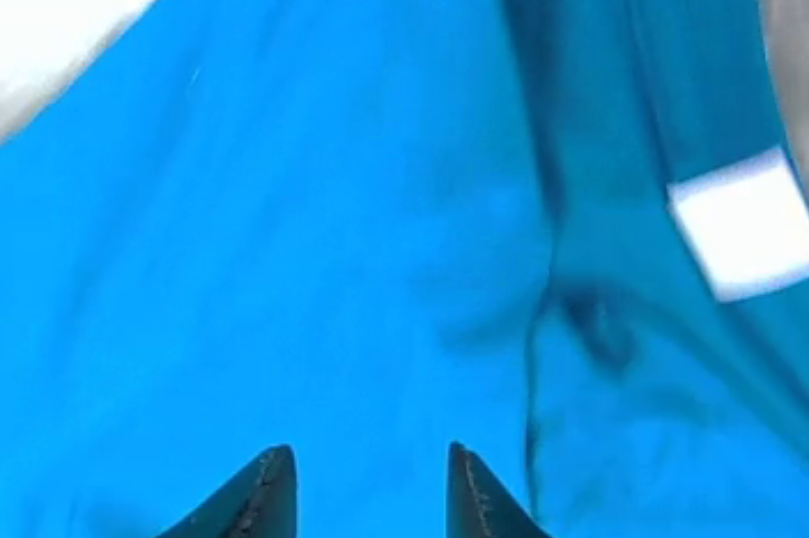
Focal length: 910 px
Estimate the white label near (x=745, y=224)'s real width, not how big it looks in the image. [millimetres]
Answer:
24 millimetres
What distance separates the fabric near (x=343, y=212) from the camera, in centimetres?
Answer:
20.1 centimetres
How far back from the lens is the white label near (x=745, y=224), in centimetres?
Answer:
19.1 centimetres
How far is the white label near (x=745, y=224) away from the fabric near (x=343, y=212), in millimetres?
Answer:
86 millimetres
